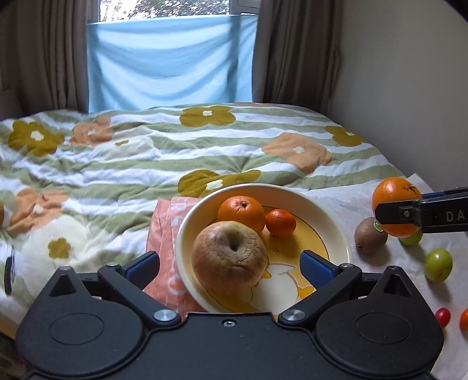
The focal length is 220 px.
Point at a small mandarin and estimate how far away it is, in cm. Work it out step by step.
Location: (280, 222)
Endpoints: (280, 209), (280, 238)
Apparent size = 238 - 209 = 29 px
Actual size: about 3.6 cm
Depth = focal length * actual size / apparent size = 220 * 3.6 / 29 = 27.3 cm
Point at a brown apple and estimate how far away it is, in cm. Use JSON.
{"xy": [229, 257], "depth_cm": 17.6}
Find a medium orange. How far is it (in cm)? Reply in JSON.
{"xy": [241, 213], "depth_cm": 24.1}
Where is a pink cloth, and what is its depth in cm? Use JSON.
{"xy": [163, 231], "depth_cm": 26.2}
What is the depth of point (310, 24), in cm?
96.5
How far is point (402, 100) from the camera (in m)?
0.741
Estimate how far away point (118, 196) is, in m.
0.596
